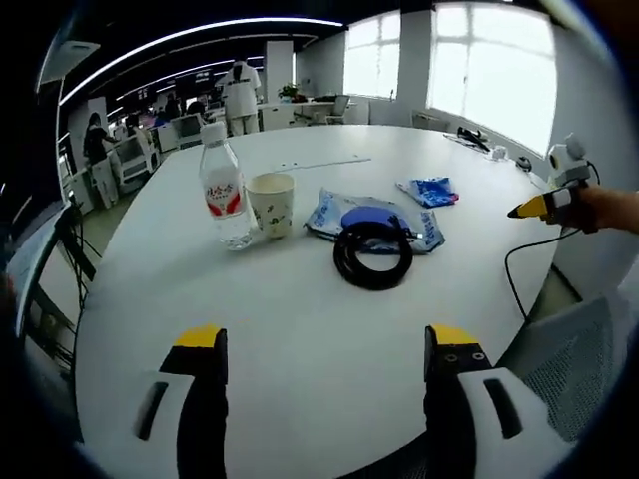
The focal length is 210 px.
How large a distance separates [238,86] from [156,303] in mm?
2720

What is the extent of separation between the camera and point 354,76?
3.506 m

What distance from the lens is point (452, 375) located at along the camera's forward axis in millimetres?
59

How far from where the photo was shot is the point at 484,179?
596 millimetres

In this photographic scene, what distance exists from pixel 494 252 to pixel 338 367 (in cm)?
33.5

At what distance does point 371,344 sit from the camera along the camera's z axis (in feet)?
0.621

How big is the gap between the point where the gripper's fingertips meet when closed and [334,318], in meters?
0.097

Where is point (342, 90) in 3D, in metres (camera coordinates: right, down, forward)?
(0.388, -3.391, 3.993)

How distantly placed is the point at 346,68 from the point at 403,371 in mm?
5268

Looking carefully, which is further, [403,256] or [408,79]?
[408,79]

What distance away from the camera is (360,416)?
0.132m

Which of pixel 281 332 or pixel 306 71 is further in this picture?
pixel 306 71

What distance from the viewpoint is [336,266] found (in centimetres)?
26.0

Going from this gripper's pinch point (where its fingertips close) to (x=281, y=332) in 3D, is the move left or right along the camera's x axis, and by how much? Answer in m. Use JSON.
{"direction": "left", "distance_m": 0.044}

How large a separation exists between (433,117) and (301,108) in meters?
2.176

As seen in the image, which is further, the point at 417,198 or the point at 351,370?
the point at 417,198

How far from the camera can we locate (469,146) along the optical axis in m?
1.082

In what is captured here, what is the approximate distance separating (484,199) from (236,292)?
0.622m

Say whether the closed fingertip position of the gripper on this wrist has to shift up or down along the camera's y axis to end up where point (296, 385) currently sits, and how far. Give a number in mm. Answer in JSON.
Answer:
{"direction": "down", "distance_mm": 84}

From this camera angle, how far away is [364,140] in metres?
0.805

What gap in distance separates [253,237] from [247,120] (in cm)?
270.6

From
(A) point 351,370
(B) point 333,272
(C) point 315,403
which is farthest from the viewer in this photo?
(B) point 333,272

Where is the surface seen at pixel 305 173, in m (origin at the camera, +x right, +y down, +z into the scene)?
(-0.052, -0.160, 0.506)

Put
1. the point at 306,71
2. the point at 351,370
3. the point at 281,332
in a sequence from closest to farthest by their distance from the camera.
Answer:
1. the point at 351,370
2. the point at 281,332
3. the point at 306,71

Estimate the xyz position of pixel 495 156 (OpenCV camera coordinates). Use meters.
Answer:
(1.139, -0.546, 0.992)

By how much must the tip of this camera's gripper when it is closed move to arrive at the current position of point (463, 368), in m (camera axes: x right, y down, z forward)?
(0.059, 0.003, -0.065)

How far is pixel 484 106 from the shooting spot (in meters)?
1.565
